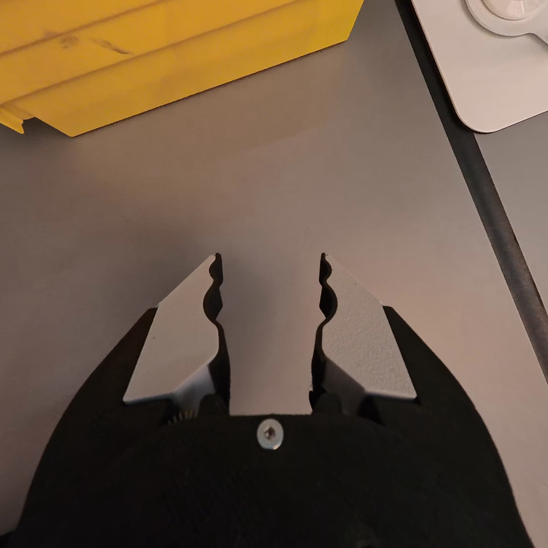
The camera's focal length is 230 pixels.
estimated 3D distance, the bare grey table located at (267, 183) to the dark strip located at (480, 183): 197 millimetres
range to the dark strip located at (480, 183): 213 millimetres
pixel (182, 23) z distance from camera: 142 millimetres
d(pixel (2, 485), pixel (293, 181)): 372 millimetres
distance between pixel (182, 23) and pixel (328, 268): 176 millimetres
the bare grey table located at (267, 183) range from camera: 210 millimetres
depth at pixel (328, 268): 118 millimetres
